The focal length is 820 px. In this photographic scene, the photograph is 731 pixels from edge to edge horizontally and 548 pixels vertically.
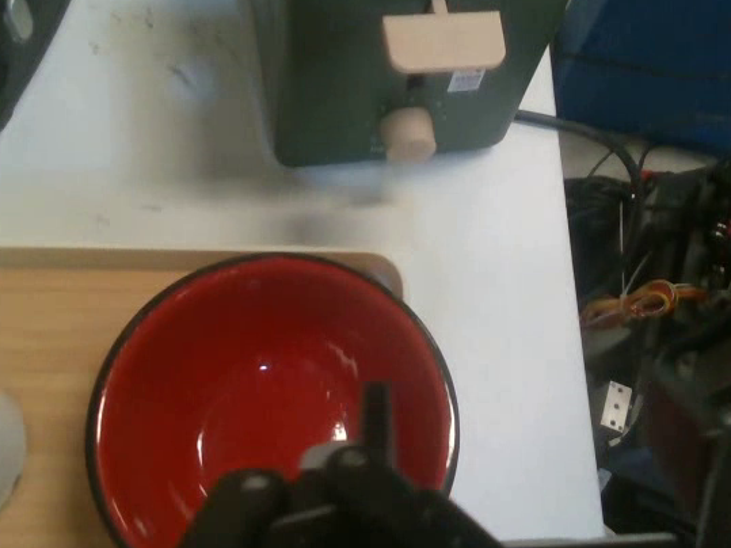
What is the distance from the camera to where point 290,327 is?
398 millimetres

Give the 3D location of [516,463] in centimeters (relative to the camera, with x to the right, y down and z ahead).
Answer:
(7.7, 9.7, 42.1)

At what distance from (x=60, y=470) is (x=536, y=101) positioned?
338 mm

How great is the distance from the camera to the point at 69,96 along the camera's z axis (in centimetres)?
47.1

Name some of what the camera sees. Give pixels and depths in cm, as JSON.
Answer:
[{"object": "red bowl", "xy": [269, 407], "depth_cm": 40.3}, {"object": "tray", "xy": [31, 314], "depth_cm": 41.8}]

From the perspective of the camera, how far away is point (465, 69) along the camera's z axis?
13.20 inches

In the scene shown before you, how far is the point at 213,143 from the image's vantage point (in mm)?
471

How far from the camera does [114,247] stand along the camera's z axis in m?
0.422

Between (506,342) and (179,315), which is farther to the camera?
(506,342)

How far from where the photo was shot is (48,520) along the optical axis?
0.382 m

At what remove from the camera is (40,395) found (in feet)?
1.323

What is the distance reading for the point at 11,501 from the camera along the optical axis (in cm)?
38.3

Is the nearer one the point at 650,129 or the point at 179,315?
the point at 179,315

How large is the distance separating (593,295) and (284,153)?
0.471 metres

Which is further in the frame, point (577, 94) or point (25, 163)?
point (577, 94)

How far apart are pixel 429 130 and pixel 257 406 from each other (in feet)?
0.540

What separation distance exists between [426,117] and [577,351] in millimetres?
152

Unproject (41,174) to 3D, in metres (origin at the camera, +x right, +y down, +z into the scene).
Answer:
(-0.176, -0.054, 0.451)
